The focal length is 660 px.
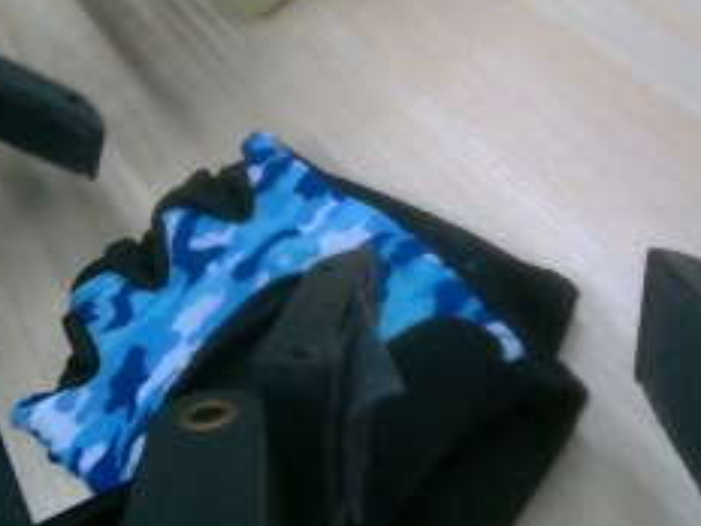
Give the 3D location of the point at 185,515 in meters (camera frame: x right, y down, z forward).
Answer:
(-0.013, 0.021, 0.057)

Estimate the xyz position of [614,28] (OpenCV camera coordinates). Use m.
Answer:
(0.075, -0.067, 0.177)

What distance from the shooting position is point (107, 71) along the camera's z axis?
24.1 cm

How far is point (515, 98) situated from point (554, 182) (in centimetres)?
3.1

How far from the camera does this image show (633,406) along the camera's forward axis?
5.23 inches

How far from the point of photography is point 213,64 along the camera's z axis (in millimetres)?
225

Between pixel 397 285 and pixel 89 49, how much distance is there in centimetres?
17.1

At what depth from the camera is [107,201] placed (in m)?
0.21

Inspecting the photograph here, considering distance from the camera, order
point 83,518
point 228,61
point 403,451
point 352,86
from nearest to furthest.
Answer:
1. point 83,518
2. point 403,451
3. point 352,86
4. point 228,61

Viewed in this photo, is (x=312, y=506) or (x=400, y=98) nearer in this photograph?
(x=312, y=506)

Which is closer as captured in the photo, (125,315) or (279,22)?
(125,315)

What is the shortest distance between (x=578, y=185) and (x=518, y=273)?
0.110 ft

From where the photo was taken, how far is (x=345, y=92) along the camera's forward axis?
20.0 cm

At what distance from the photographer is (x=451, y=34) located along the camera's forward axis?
0.20m

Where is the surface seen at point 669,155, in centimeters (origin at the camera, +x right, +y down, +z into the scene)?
(8.0, -2.7, 15.5)

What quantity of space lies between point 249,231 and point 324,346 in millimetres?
92

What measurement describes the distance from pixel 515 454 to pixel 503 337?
0.079 feet

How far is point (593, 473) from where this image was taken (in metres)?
0.13

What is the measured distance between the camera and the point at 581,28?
181mm

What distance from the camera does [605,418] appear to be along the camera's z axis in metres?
0.13

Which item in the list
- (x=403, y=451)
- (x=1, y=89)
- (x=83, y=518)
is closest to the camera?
(x=83, y=518)

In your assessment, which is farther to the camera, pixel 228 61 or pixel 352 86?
pixel 228 61

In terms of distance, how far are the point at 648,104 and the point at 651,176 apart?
0.075 ft
